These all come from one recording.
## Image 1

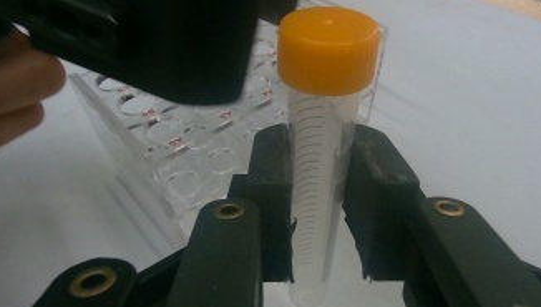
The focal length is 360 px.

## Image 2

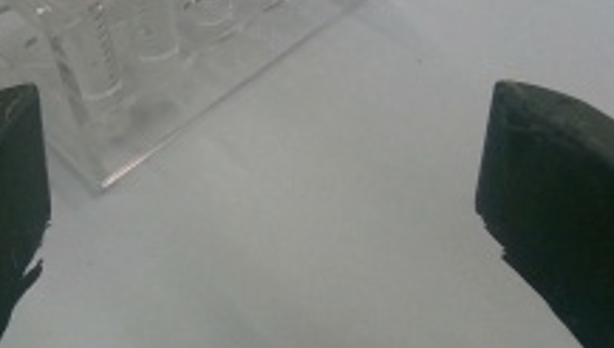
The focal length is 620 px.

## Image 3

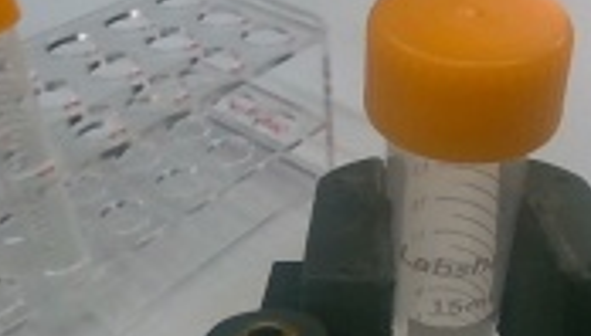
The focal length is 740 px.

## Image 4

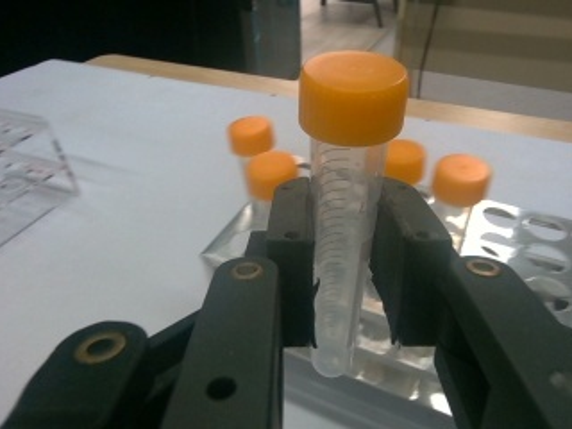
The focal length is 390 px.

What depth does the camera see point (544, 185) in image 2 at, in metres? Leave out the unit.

0.091

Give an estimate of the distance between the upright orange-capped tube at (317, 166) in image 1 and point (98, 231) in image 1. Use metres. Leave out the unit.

0.169

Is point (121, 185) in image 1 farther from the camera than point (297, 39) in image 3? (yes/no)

no

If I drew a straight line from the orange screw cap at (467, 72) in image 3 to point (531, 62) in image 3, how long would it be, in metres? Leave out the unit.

0.006

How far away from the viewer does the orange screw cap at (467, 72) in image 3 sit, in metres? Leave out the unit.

0.062

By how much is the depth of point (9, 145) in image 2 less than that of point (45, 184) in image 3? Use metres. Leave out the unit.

0.141

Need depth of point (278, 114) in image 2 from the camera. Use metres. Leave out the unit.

0.222

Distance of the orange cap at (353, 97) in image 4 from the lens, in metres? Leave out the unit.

0.057

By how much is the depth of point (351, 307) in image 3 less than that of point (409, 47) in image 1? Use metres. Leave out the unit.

0.255

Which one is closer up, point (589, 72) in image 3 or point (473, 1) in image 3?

point (473, 1) in image 3

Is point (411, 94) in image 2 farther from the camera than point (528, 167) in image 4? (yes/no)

no

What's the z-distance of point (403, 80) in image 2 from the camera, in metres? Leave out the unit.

0.236

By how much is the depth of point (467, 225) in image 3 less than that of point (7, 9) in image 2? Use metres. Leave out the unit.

0.091

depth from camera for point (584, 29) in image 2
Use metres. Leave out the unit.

0.258

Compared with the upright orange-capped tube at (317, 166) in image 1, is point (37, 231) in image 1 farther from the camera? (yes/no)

yes

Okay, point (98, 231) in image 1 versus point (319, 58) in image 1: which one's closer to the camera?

point (319, 58) in image 1

